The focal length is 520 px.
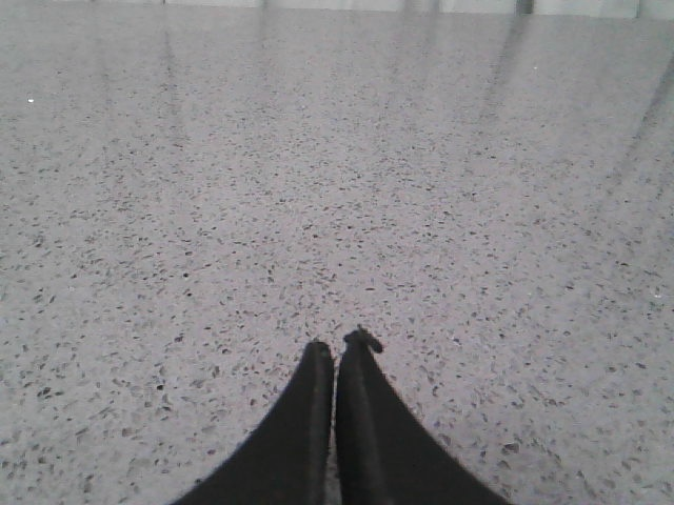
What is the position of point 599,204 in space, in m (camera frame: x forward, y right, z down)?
(0.260, 0.130, -0.013)

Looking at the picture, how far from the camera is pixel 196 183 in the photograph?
25.8 centimetres

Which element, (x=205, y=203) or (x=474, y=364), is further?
(x=205, y=203)

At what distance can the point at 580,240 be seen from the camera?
0.234 metres

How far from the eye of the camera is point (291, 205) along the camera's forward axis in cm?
24.5

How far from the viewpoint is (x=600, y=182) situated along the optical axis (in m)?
0.279

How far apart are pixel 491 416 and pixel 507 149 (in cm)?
19.1

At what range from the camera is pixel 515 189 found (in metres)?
0.268

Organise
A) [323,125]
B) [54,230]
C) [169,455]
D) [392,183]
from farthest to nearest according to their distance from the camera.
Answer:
[323,125], [392,183], [54,230], [169,455]

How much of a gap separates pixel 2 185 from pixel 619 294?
0.276 metres

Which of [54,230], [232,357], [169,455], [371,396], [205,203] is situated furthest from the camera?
[205,203]

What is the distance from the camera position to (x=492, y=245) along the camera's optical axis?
22.7 cm

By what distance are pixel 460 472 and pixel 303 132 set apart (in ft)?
0.867

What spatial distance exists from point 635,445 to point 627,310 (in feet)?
0.200

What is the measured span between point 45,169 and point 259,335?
16.0 cm

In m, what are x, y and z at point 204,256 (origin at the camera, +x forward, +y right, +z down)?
(0.211, -0.054, 0.010)

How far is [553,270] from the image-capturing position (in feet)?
0.705

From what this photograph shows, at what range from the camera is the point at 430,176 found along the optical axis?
27.6 cm

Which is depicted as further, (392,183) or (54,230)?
(392,183)

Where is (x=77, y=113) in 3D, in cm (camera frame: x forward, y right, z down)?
(32.0, -15.9, -7.2)

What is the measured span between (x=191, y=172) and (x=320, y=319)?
0.405ft

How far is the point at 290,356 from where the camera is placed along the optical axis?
6.72 inches

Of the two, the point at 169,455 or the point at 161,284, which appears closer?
the point at 169,455
